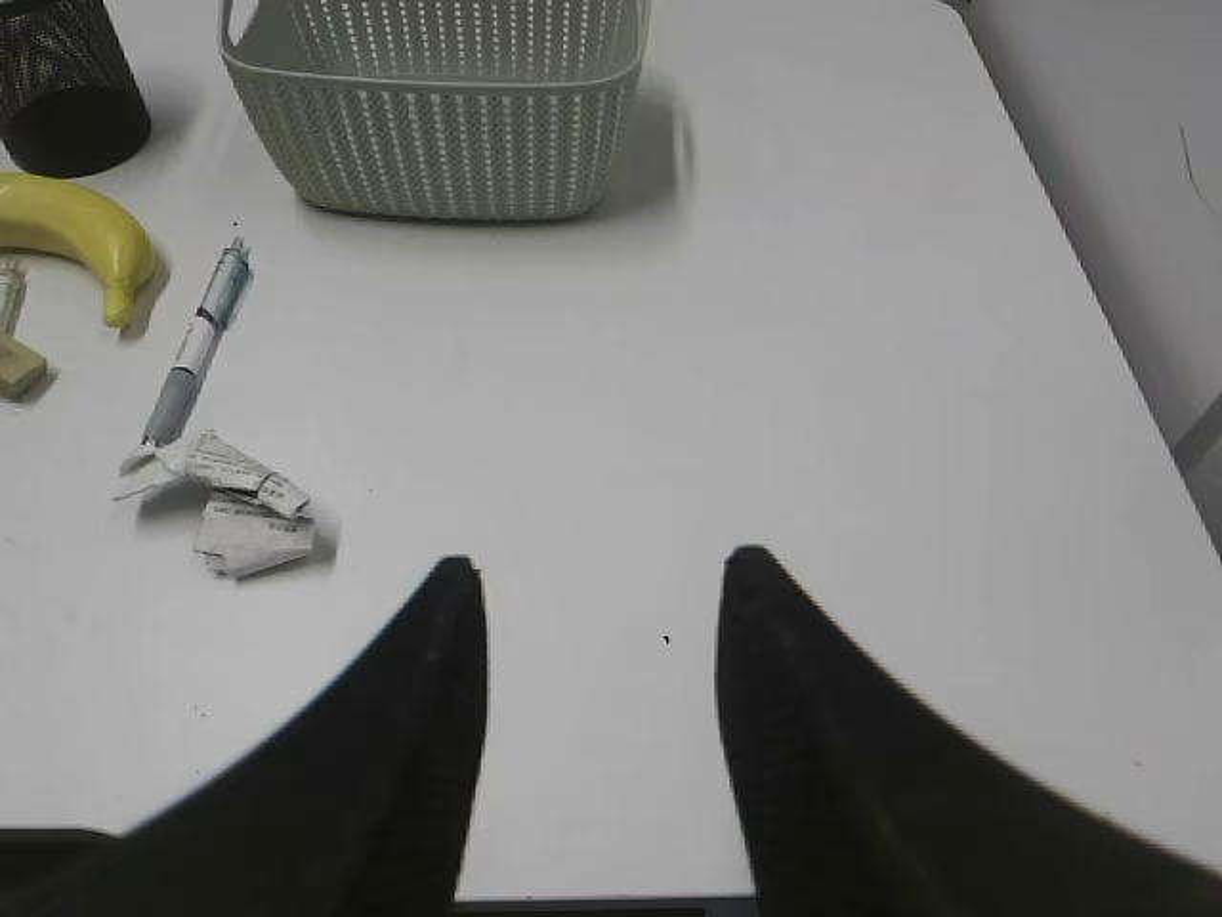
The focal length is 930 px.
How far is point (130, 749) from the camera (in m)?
0.329
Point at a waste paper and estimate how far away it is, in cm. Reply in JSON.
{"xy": [231, 512], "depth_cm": 37.1}
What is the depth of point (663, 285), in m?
0.477
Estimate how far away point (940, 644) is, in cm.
35.8
